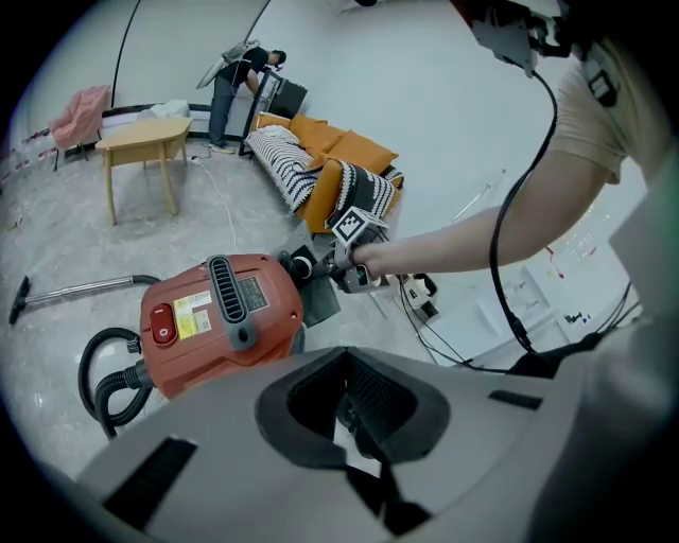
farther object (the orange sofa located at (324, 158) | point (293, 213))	point (293, 213)
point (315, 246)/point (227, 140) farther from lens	point (227, 140)
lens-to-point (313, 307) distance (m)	0.375
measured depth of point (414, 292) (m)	0.975
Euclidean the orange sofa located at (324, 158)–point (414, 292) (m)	0.932
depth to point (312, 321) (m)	0.369
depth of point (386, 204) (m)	1.008
